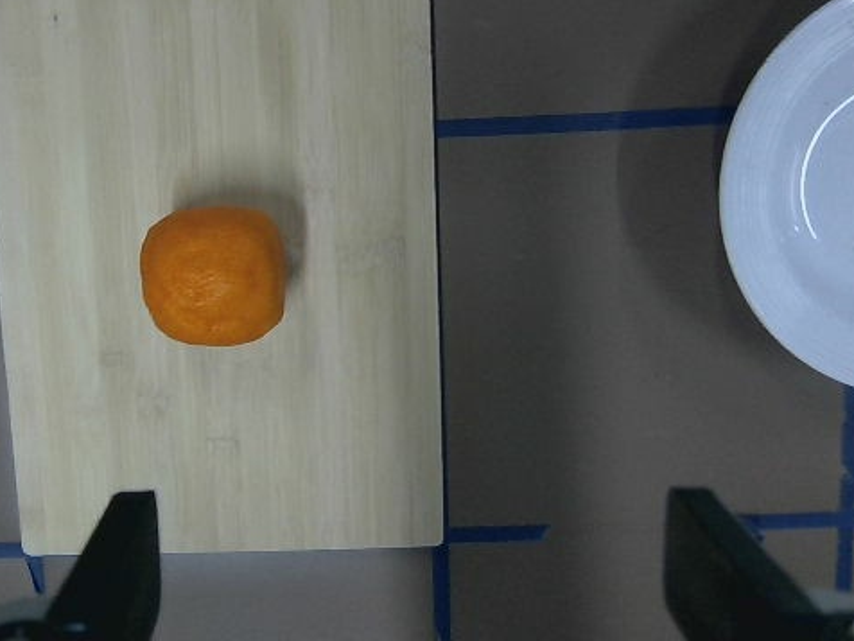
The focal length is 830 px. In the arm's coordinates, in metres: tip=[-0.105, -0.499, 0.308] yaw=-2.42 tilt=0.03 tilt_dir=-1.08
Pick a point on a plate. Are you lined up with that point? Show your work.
Plate: at (815, 157)
Spot straight below the gripper: (363, 273)
Gap right in the image ≈ 0.246 m
Gap up in the image ≈ 0.059 m
Image right, in the arm's axes = (cos(yaw), sin(yaw)) = (cos(-2.42), sin(-2.42)) = (-0.751, -0.661)
Image up, in the arm's axes = (-sin(yaw), cos(yaw)) = (0.661, -0.751)
Move = gap right · image right + gap up · image up = 0.246 · (-0.751, -0.661) + 0.059 · (0.661, -0.751) = (-0.146, -0.207) m
New position = tip + move = (-0.105, -0.499) + (-0.146, -0.207) = (-0.251, -0.706) m
Distance to move = √((-0.146)² + (-0.207)²) = 0.253 m
Lined up (within 0.02 m)? 0.253 ≥ 0.02, so no
